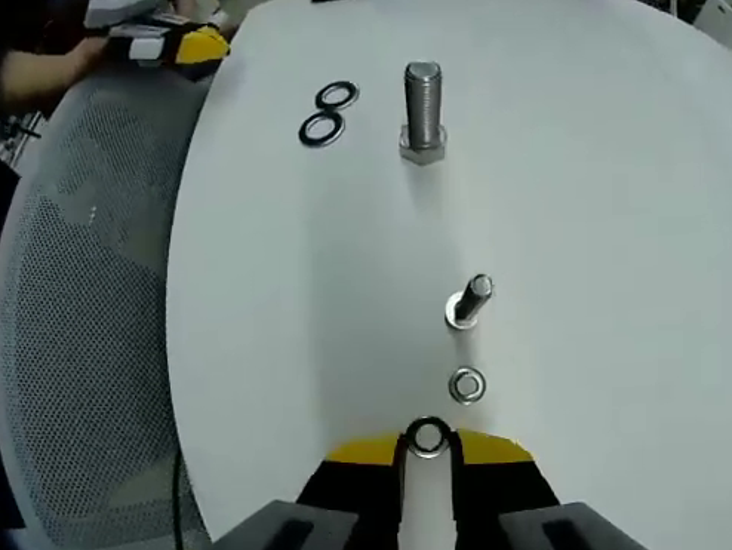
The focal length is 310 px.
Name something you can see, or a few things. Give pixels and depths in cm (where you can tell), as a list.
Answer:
- larger bolt (423, 114): 15.5 cm
- small threaded stud (470, 301)
- small silver washer (427, 438)

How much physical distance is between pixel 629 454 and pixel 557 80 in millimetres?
299

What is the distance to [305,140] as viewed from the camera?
0.22m

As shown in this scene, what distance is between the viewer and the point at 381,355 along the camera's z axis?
0.16 metres

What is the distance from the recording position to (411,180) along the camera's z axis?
0.19m

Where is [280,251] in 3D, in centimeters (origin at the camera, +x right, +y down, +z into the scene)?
(-5.5, -1.5, 19.4)

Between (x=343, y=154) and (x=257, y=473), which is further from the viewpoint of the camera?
(x=343, y=154)

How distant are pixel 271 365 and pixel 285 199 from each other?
10.8 centimetres

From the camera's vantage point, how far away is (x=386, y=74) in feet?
0.74

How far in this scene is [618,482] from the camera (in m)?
0.11

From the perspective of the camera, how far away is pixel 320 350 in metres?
0.17

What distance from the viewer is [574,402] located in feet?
0.44

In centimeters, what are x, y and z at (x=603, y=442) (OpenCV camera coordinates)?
(13.6, 9.8, 12.3)

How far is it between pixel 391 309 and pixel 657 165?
247 millimetres

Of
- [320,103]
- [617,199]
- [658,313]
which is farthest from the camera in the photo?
[320,103]

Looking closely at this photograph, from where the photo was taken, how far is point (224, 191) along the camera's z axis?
0.22 m

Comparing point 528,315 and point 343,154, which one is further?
point 343,154

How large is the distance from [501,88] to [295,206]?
0.605ft
